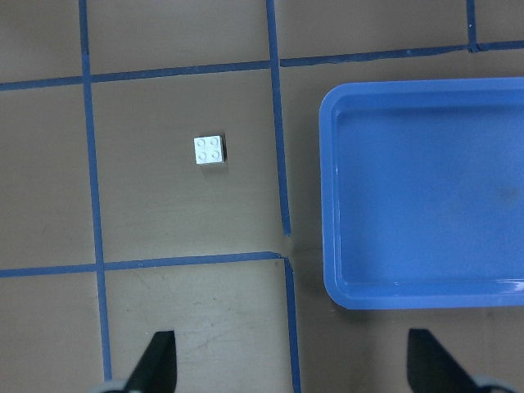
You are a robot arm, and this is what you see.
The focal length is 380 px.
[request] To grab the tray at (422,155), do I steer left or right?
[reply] right
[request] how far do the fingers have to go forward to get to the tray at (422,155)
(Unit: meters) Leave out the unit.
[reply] 0.319
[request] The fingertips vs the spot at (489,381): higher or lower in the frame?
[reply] higher
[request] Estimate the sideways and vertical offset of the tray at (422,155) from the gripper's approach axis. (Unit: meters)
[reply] 0.184 right and 0.076 up
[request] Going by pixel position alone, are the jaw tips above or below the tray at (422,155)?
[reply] below
